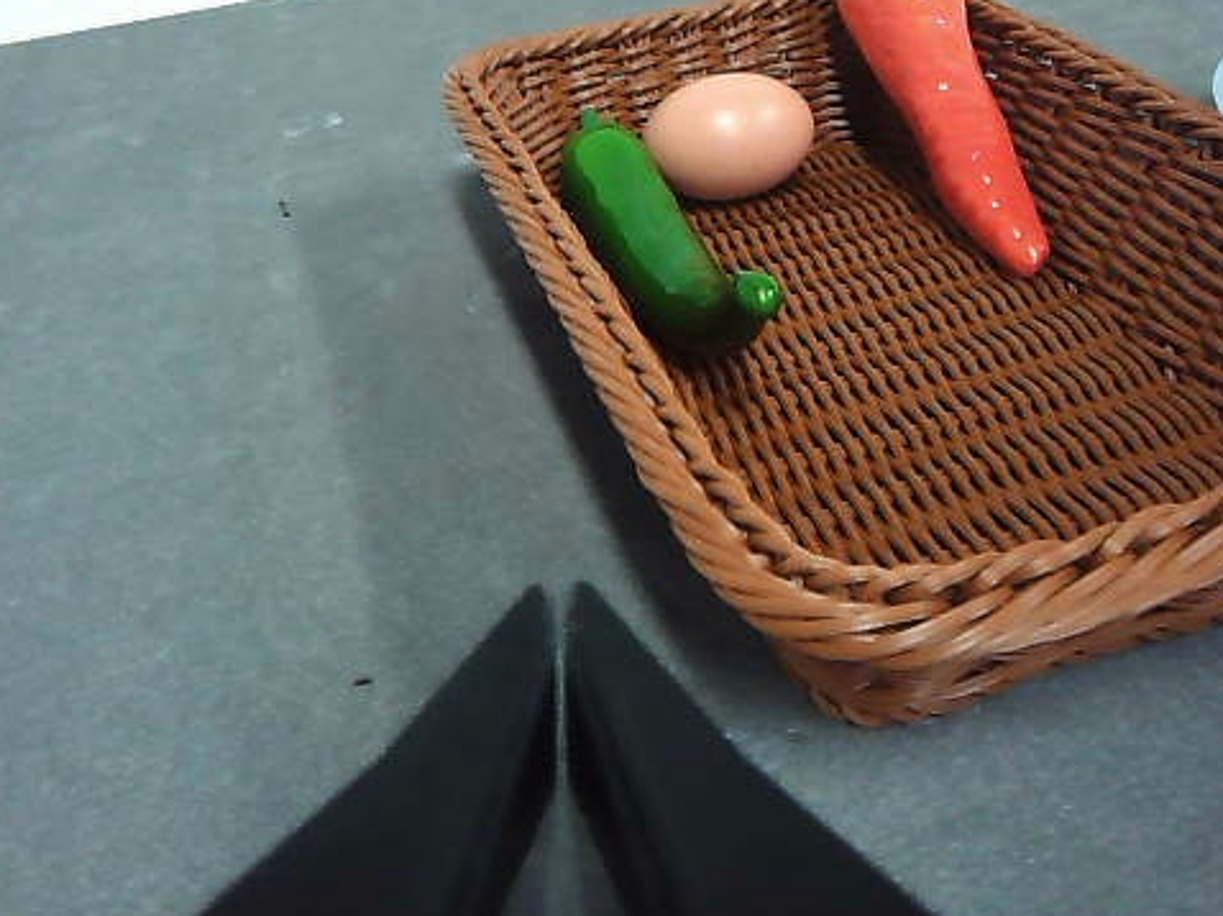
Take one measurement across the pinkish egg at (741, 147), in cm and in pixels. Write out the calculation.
True span ≈ 4.6 cm
Opposite edges: (698, 78), (768, 191)
Apparent span = √((768 - 698)² + (191 - 78)²) = 133 px
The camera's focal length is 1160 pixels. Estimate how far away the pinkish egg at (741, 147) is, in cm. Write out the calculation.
Distance from the camera = focal length · true span / apparent span = 1160 · 4.6 / 133 = 40.1 cm
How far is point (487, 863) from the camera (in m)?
0.08
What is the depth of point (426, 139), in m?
0.52
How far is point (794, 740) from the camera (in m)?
0.24
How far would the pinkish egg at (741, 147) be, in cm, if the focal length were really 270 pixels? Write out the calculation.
Distance from the camera = focal length · true span / apparent span = 270 · 4.6 / 133 = 9.3 cm
